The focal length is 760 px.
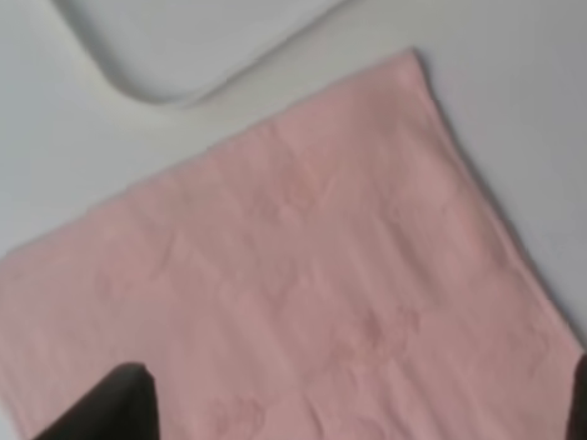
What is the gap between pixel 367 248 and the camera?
368 mm

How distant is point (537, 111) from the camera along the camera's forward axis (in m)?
0.385

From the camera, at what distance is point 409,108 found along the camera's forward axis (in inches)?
15.00

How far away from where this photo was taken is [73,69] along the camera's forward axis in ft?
1.254

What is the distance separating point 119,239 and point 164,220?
0.023m

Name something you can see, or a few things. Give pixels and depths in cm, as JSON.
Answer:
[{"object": "pink towel", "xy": [303, 276], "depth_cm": 36.6}]

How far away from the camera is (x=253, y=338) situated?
36.2 cm

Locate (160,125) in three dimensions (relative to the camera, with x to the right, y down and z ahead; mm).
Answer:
(-65, -47, 379)

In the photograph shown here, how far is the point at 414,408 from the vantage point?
35.7cm

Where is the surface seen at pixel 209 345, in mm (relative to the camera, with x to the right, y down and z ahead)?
(-39, 59, 362)

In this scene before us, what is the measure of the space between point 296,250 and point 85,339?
0.106 meters

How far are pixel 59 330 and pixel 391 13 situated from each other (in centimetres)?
22.6

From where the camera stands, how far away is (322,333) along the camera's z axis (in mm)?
362

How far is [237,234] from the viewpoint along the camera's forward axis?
1.214 ft

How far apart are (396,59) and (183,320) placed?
6.59 inches
